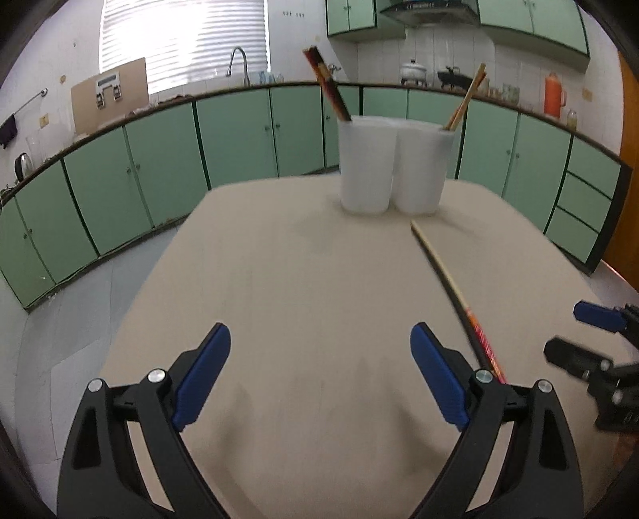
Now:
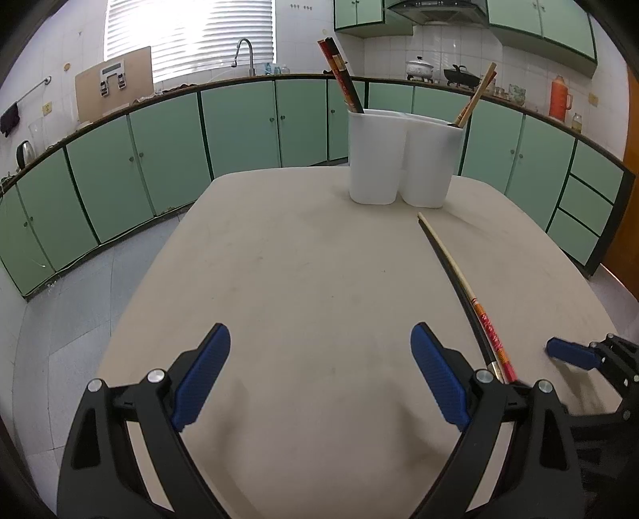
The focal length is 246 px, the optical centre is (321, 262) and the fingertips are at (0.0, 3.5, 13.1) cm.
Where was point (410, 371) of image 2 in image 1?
[408, 376]
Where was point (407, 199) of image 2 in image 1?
[400, 206]
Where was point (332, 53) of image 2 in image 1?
[317, 62]
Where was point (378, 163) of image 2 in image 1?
[369, 171]
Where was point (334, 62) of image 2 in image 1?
[319, 71]
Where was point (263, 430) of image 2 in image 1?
[262, 436]
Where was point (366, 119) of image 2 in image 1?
[354, 128]
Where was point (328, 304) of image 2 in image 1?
[322, 314]
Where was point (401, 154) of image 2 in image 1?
[392, 161]
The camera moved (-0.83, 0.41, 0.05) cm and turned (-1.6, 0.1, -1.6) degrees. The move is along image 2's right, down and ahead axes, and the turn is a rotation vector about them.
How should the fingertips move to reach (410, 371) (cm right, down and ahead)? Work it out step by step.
Match in image 1: (408, 376)
Lens distortion: too large to triangulate
Depth by eye ≈ 14.2 cm
Right of the camera ≈ 5.8 cm
Down from the camera ≈ 7.1 cm
From the fingertips = (right, down, depth) - fingertips = (5.8, 7.1, 14.2) - (0.0, 3.5, 13.1) = (5.8, 3.6, 1.1) cm
Between the fingers? no
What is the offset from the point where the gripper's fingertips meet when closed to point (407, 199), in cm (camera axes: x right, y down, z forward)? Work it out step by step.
Match in image 1: (400, 206)
Lens distortion: small
Corrected for the turn = (400, 206) rotated by (1.6, -0.1, 1.6) degrees = (402, 201)
Parallax in x = 402 - 407 = -5 px, too small to triangulate
Depth by eye ≈ 32.0 cm
Right of the camera ≈ 12.1 cm
Down from the camera ≈ -8.8 cm
From the fingertips = (right, down, depth) - fingertips = (12.1, -8.8, 32.0) - (0.0, 3.5, 13.1) = (12.1, -12.3, 18.9) cm
Between the fingers? no
